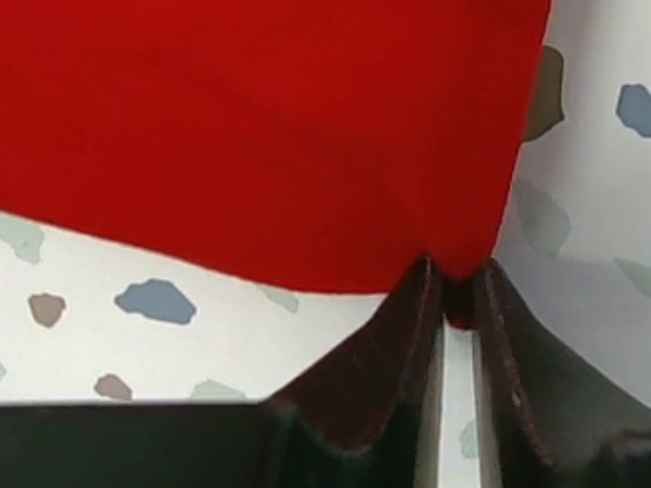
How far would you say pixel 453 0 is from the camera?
12.2 cm

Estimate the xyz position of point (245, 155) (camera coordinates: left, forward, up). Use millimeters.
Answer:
(15, 149, 17)

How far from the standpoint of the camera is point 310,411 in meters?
0.08

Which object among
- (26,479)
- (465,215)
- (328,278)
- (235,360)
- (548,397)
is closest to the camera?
(26,479)

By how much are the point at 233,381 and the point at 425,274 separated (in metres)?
0.07

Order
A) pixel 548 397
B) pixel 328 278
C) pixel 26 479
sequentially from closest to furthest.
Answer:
pixel 26 479 → pixel 548 397 → pixel 328 278

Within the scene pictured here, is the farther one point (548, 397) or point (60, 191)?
point (60, 191)

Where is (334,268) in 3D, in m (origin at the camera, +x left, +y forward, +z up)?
(-0.002, 0.156, -0.005)

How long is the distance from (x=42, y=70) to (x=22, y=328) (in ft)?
0.24

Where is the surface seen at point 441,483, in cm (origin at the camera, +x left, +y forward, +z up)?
(-2.6, 17.7, -5.3)

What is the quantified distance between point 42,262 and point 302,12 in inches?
3.69

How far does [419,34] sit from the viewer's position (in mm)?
127

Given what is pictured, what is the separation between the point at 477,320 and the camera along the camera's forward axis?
12.8 centimetres

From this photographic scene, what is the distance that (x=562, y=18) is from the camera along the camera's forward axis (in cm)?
12.4

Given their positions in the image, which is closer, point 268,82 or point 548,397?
point 548,397

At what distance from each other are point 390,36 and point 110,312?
9.8cm

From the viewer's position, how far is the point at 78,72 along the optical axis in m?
0.15

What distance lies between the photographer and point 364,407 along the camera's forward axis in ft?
0.27

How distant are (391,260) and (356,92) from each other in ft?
0.11

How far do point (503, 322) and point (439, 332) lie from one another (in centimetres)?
2.3

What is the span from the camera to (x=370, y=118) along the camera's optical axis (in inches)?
5.32

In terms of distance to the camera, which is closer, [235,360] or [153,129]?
[153,129]

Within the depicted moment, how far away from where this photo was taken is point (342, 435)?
72 mm
